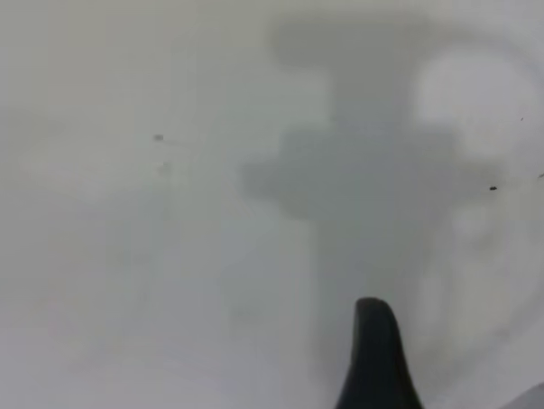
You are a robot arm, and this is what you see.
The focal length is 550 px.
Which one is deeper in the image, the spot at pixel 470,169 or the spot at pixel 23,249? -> It would be the spot at pixel 23,249.
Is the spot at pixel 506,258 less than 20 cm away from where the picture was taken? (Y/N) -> N
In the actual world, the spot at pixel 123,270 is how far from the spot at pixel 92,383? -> The distance is about 9.7 cm.
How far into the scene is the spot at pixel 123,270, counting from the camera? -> About 39.5 cm from the camera.
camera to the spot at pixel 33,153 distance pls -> 38.4 cm.
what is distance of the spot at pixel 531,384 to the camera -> Its depth is about 36.5 cm.
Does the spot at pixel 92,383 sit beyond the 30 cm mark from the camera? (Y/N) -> Y
